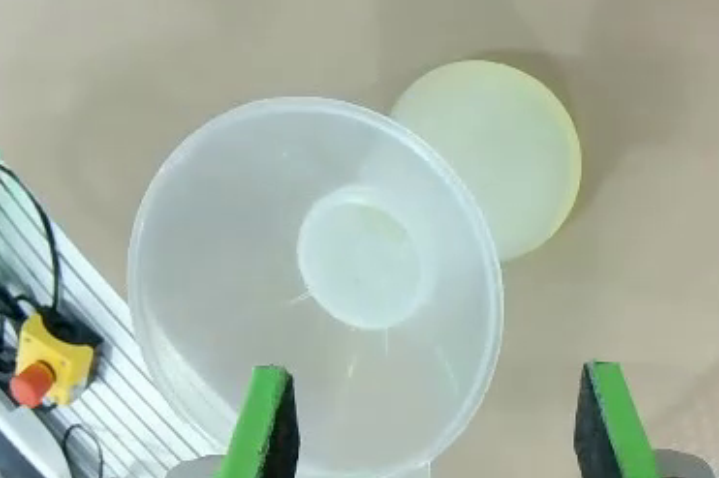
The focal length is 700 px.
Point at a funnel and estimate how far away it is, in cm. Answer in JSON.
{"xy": [316, 285], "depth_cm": 22.2}
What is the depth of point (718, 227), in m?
0.336
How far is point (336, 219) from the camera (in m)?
0.213
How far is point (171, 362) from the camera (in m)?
0.179
